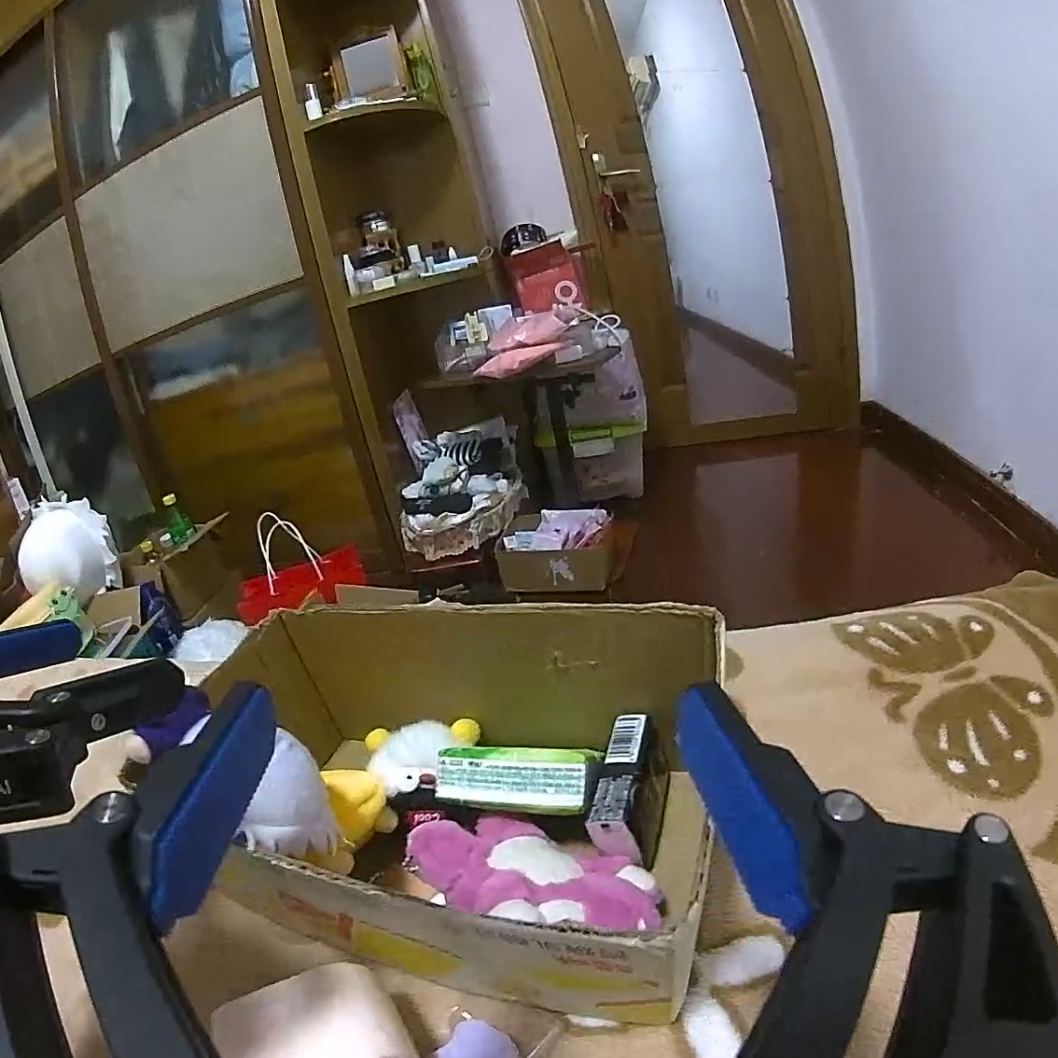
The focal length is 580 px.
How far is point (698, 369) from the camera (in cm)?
178.0
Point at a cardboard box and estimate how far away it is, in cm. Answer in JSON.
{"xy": [585, 567], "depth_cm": 118.5}
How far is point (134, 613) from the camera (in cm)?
96.0
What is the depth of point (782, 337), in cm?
166.1
